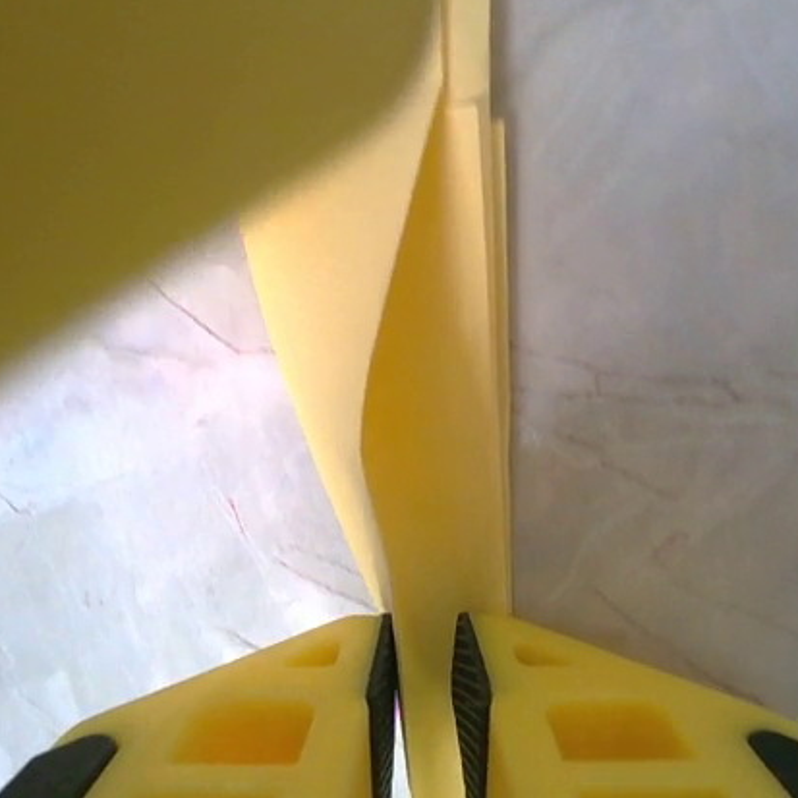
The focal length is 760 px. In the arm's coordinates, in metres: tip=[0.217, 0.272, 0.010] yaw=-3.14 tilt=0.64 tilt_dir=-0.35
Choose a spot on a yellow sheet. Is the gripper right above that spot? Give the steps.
Yellow sheet: pixel (379, 257)
Where the gripper would land: (428, 654)
Gap right in the picture ≈ -0.006 m
Gap up in the picture ≈ 0.048 m
Picture right, in the arm's axes = (cos(yaw), sin(yaw)) = (cos(-3.14), sin(-3.14)) = (-1.000, -0.002)
Picture up, in the arm's axes = (-sin(yaw), cos(yaw)) = (0.002, -1.000)
Move = gap right × picture right + gap up × picture up = -0.006 × (-1.000, -0.002) + 0.048 × (0.002, -1.000) = (0.006, -0.048) m
Goal = tip + move = (0.217, 0.272) + (0.006, -0.048) = (0.223, 0.224) m
Length of the move = √(0.006² + (-0.048)²) = 0.048 m
Lined up (within 0.02 m)? 0.048 ≥ 0.02, so no
